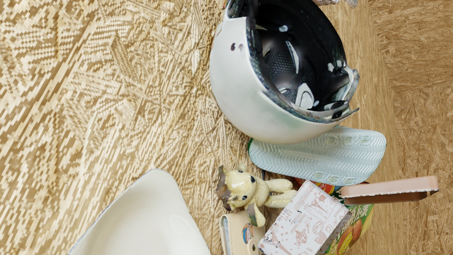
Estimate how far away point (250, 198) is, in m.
0.534
